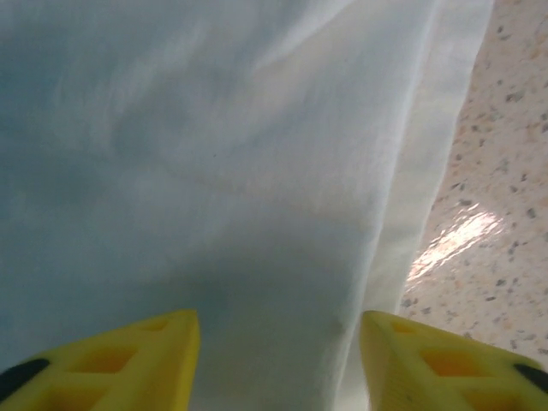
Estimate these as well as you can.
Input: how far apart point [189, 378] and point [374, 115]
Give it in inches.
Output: Roughly 3.7 in
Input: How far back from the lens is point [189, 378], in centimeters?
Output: Roughly 8.8 cm
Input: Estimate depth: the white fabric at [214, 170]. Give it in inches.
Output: Roughly 4.2 in
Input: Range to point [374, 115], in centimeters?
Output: Roughly 10.5 cm
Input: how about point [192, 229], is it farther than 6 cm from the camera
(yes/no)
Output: Yes
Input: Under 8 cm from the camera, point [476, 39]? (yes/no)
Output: No
